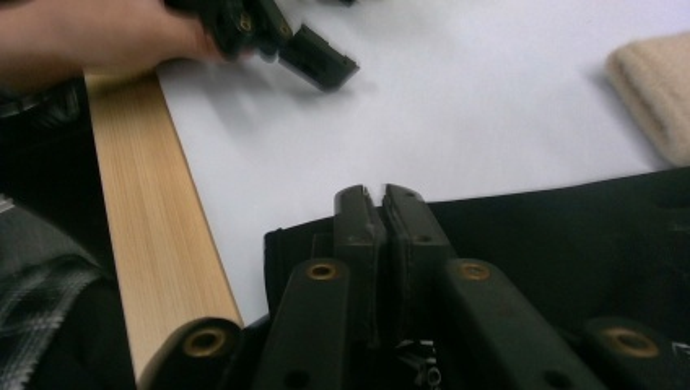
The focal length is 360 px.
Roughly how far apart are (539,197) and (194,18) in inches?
7.70

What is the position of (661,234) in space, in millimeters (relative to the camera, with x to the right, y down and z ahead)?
(110, 14, 122)

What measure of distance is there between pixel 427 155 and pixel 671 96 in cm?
11.1

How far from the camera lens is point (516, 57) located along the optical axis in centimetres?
21.4

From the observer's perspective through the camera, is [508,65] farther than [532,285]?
Yes

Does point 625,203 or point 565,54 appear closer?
point 625,203

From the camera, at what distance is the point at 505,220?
5.31 inches

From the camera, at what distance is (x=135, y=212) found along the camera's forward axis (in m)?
0.19

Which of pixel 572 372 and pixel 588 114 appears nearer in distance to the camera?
pixel 572 372

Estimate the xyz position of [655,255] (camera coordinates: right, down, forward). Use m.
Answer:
(0.102, 0.020, 0.116)

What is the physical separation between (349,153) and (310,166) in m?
0.02

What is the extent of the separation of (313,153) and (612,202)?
0.442ft

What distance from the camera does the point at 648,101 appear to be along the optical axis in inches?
6.57

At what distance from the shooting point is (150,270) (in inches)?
6.81

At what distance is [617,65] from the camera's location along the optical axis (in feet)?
0.59

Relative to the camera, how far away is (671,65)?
0.547 ft

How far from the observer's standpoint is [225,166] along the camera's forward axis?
0.623ft

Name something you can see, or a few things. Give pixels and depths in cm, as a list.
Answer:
- black fabric (570,236): 12.5 cm
- cream cuff (656,90): 16.5 cm
